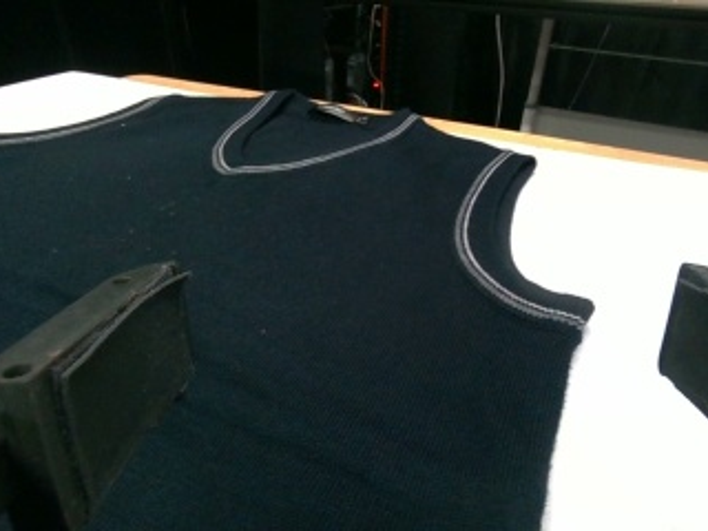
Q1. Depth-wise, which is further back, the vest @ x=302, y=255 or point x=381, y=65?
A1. Point x=381, y=65 lies farther out.

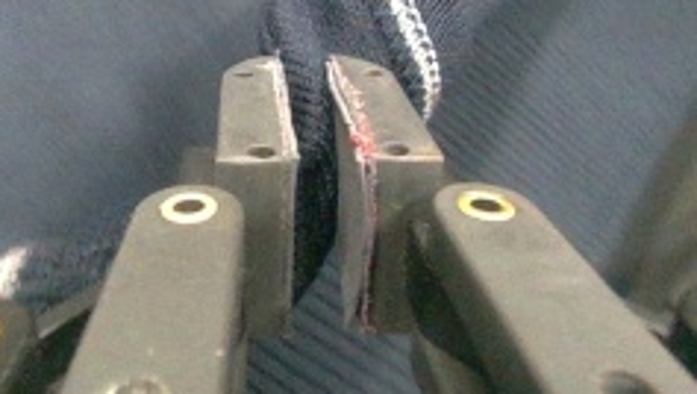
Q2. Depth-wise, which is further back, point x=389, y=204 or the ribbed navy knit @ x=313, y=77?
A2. The ribbed navy knit @ x=313, y=77 lies farther out.

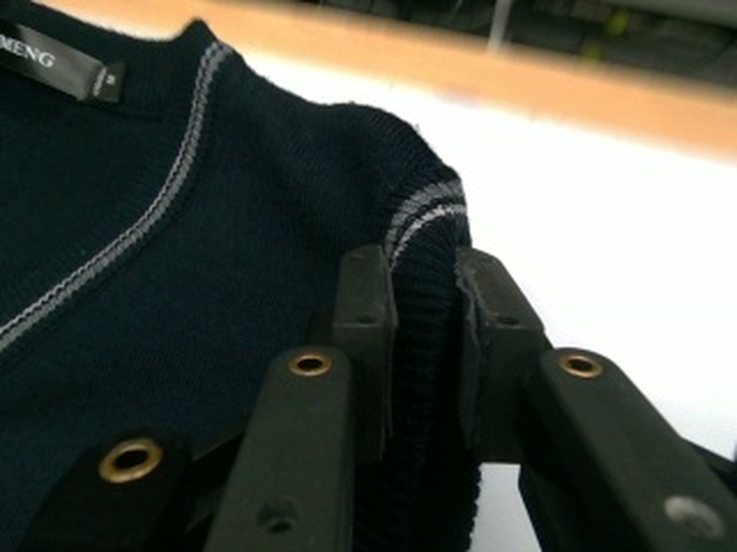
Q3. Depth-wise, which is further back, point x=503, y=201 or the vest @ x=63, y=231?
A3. Point x=503, y=201 lies farther out.

